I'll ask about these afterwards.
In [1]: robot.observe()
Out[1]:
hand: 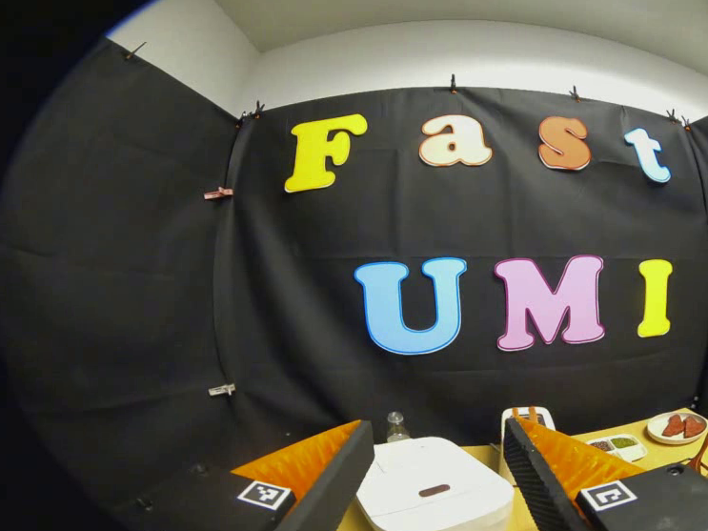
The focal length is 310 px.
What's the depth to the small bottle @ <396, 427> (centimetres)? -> 64.4
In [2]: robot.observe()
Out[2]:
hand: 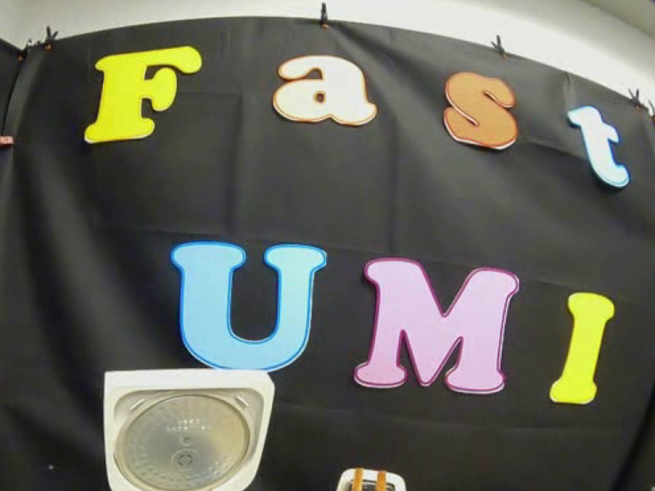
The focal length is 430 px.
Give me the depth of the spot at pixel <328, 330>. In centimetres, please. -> 86.3
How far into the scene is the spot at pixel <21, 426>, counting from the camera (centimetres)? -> 72.7
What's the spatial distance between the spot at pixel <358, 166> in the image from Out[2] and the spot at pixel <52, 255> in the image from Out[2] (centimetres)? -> 74.1
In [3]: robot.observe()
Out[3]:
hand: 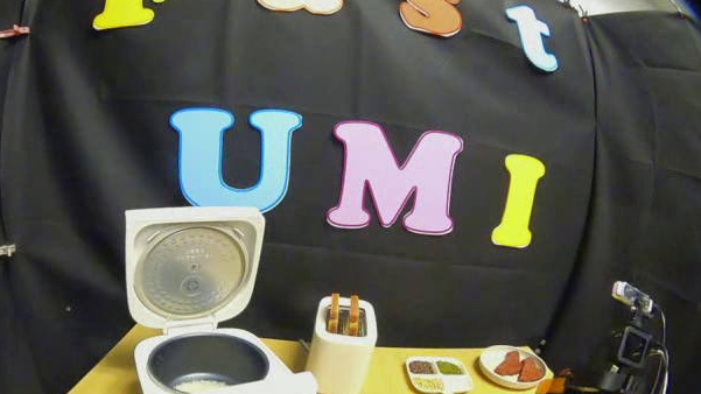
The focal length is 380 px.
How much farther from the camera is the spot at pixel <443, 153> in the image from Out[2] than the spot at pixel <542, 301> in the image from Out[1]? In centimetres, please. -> 21.0
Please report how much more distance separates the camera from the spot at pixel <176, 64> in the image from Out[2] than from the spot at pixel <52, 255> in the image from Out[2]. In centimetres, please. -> 13.8
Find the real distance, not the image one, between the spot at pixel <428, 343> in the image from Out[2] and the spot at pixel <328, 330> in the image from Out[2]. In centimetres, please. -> 22.3
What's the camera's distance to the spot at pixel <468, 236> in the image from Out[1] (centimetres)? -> 84.3
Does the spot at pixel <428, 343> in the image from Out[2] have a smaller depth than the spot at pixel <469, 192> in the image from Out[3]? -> yes
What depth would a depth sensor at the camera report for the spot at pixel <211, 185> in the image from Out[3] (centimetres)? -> 88.2
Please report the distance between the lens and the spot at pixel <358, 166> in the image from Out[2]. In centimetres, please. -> 94.6
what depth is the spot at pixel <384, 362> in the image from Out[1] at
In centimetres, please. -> 84.8
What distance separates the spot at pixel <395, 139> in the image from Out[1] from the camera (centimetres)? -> 95.6
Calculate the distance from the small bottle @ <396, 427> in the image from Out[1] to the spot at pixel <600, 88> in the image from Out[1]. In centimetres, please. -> 166.7
